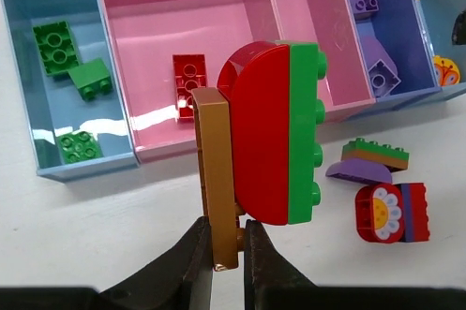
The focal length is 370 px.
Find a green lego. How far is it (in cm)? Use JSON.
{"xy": [55, 41], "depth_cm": 34.4}
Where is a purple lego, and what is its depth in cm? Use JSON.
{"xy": [366, 172], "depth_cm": 38.5}
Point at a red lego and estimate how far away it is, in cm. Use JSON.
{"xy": [188, 66], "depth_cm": 36.2}
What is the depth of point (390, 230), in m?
0.38
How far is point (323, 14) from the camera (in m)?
0.39
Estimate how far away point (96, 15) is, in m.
0.37
